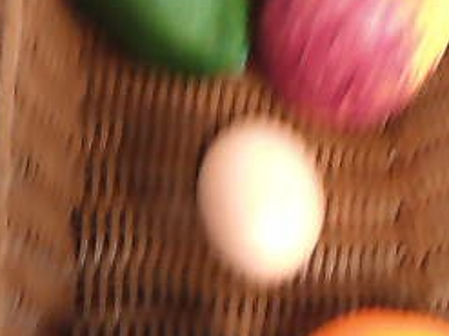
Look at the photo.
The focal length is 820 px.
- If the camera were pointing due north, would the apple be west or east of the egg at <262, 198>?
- East
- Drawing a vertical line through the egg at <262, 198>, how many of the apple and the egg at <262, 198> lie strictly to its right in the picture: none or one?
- One
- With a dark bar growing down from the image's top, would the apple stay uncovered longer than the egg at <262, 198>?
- No
